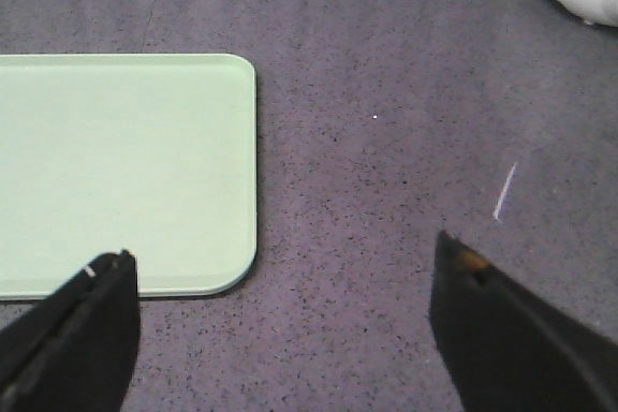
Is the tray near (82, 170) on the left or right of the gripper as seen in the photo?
left
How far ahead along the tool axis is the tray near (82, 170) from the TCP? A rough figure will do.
29 cm
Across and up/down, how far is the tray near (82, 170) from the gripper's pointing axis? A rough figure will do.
left by 15 cm, down by 10 cm
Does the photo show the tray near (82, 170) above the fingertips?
yes
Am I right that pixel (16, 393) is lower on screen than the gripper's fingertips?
yes
